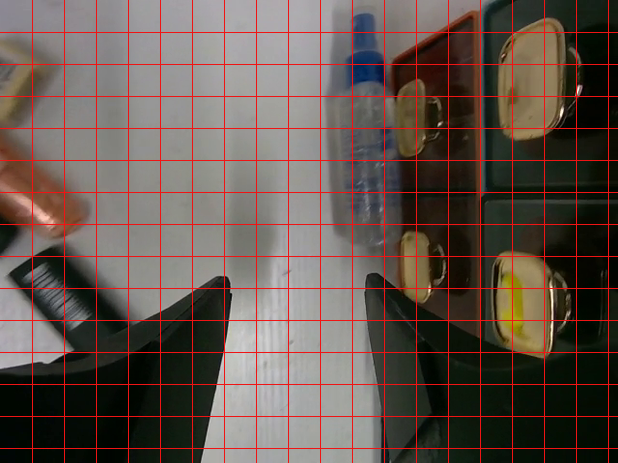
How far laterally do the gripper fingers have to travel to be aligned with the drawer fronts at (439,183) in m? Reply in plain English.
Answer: It's 0.073 meters right.
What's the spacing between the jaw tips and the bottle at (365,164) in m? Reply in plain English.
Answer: Around 0.091 meters to the bottle at (365,164).
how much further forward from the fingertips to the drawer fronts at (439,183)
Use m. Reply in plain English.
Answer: That'd be 0.068 meters.
